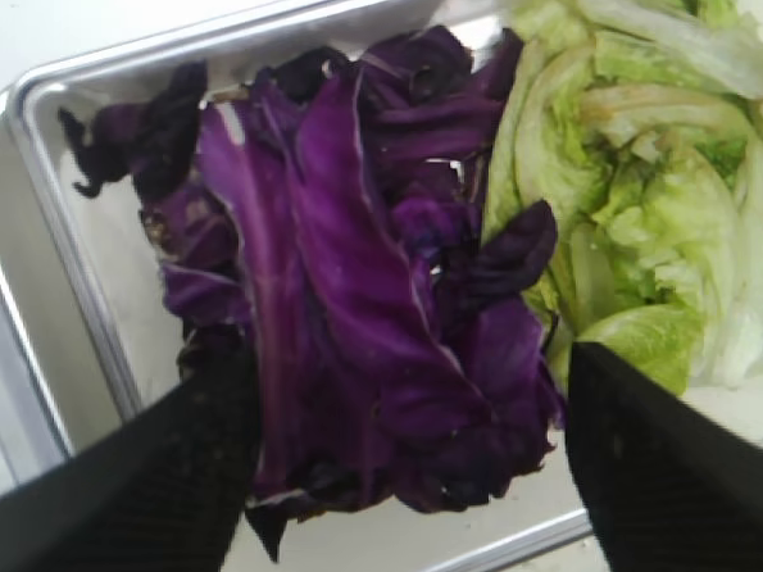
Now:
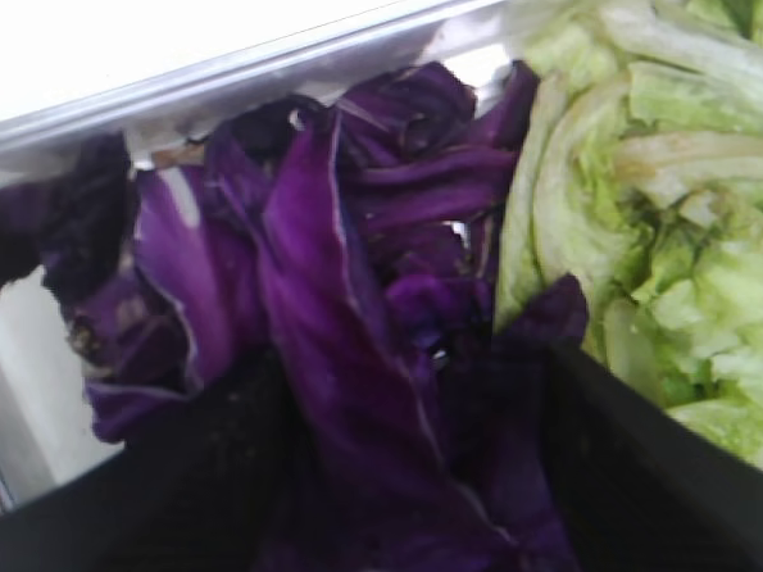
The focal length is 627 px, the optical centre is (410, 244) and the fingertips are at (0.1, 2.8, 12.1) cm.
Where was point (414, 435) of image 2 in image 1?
[407, 306]
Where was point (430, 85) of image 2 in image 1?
[435, 44]
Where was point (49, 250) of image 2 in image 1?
[139, 158]
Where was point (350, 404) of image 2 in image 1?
[356, 290]
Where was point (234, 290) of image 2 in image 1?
[272, 197]
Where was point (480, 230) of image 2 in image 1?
[473, 167]
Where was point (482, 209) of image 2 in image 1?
[475, 150]
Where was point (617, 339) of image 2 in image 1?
[581, 257]
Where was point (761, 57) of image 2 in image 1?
[703, 29]
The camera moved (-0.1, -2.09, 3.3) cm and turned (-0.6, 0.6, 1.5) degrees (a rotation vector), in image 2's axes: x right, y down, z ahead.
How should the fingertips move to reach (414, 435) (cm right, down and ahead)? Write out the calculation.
Match in image 1: (407, 306)
Lens distortion: small
Corrected for the turn = (407, 306) rotated by (0.6, -0.6, -1.5) degrees = (402, 300)
Disparity in y = 300 − 435 = -135 px
Pixels from centre = 300 − 244 = 56 px
Depth = (focal length × move down − pixels from centre × move ahead) ÷ disparity = (627 × (-2.09) − 56 × 3.3) ÷ (-135) = (-1310.43 − 184.8) ÷ (-135) = -1495.23 ÷ (-135) = 11.1 cm
Right of the camera = (x − centre x) × depth ÷ focal length = (414 − 410) × 11.1 ÷ 627 = 0.1 cm
Down from the camera = (y − centre y) × depth ÷ focal length = (435 − 244) × 11.1 ÷ 627 = 3.4 cm
From the fingertips = (right, down, depth) − fingertips = (0.1, 3.4, 11.1) − (0.1, 2.8, 12.1) = (0.0, 0.6, -1.0) cm
Would the fingertips close on that exact spot? yes
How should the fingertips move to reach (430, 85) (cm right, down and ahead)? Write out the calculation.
Match in image 1: (435, 44)
Lens distortion: small
Corrected for the turn = (435, 44) rotated by (0.6, -0.6, -1.5) degrees = (423, 36)
Disparity in y = 36 − 85 = -49 px
Pixels from centre = 36 − 244 = -208 px
Depth = (focal length × move down − pixels from centre × move ahead) ÷ disparity = (627 × (-2.09) − (-208) × 3.3) ÷ (-49) = (-1310.43 − (-686.4)) ÷ (-49) = -624.03 ÷ (-49) = 12.7 cm
Right of the camera = (x − centre x) × depth ÷ focal length = (430 − 410) × 12.7 ÷ 627 = 0.4 cm
Down from the camera = (y − centre y) × depth ÷ focal length = (85 − 244) × 12.7 ÷ 627 = -3.2 cm
From the fingertips = (right, down, depth) − fingertips = (0.4, -3.2, 12.7) − (0.1, 2.8, 12.1) = (0.3, -6.0, 0.6) cm
Would the fingertips close on that exact spot? no
